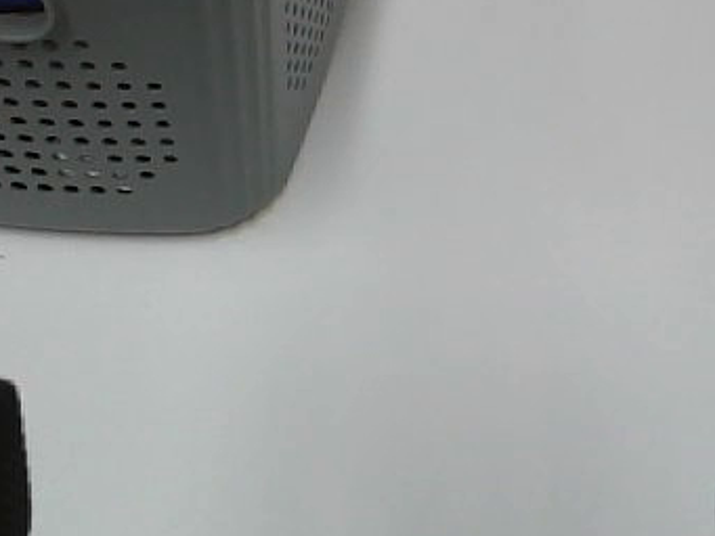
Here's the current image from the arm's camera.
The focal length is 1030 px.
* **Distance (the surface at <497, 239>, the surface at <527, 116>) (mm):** 75
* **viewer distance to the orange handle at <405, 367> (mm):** not visible
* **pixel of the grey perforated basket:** <128, 34>
